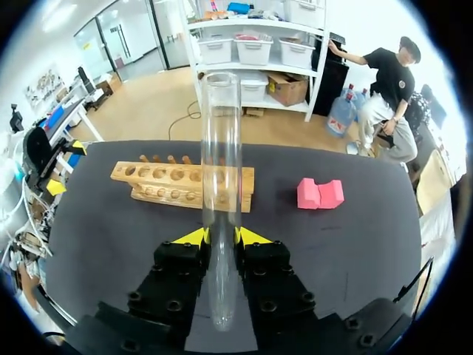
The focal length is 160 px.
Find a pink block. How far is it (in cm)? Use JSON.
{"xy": [307, 191], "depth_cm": 23.2}
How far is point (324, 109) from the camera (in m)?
1.423
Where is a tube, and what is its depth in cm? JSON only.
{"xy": [220, 154], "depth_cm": 9.4}
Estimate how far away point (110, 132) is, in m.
1.763
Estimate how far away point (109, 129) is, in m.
1.798
